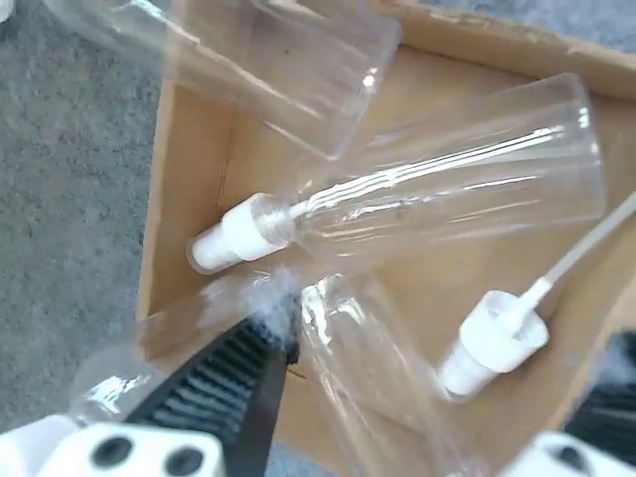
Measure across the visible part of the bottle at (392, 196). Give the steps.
Real size ≈ 4.5 cm
Endpoints: (380, 134), (404, 252)
Size in pixels = sqrt((404 - 380)^2 + (252 - 134)^2) = 120 px
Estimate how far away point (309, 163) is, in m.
0.173
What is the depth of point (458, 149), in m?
0.153
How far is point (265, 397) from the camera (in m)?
0.101
